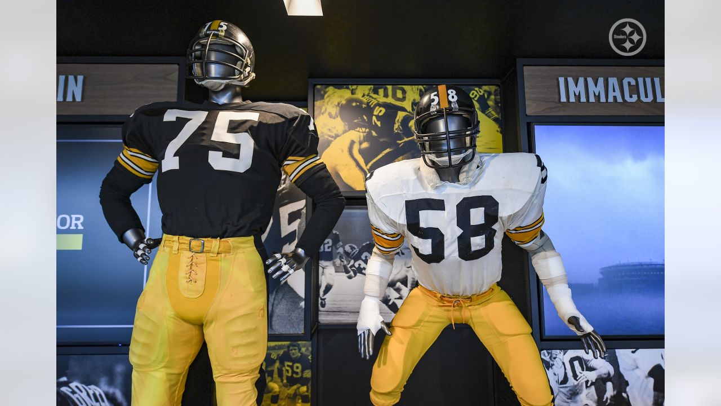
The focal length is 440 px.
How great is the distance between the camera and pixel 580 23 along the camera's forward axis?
2023 mm

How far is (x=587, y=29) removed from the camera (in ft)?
6.82

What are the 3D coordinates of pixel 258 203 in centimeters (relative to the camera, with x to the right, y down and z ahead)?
(-37, 0, 161)

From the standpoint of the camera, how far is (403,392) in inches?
97.4

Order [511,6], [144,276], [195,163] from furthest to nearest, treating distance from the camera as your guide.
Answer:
[144,276] → [511,6] → [195,163]

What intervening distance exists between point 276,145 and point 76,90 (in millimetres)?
1311

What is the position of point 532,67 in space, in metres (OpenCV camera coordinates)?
(0.90, -0.70, 2.31)

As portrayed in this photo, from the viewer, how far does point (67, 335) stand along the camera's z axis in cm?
215

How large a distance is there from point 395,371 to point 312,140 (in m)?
0.95

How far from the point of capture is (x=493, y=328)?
175 cm

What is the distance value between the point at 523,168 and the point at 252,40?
1.38 meters

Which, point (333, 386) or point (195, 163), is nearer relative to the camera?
point (195, 163)

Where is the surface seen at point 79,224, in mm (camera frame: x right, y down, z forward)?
(-1422, 107, 2244)

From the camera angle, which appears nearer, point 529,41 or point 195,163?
point 195,163

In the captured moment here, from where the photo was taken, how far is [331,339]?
8.26ft

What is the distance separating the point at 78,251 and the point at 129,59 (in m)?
1.00

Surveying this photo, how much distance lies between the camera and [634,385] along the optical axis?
220 cm

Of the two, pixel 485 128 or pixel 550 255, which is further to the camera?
pixel 485 128

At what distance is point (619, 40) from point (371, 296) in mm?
1755

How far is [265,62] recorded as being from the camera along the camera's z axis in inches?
92.3

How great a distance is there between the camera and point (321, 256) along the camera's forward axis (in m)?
2.58

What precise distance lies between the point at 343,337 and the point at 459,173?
1.26m

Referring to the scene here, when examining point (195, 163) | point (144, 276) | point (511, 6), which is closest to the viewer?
point (195, 163)
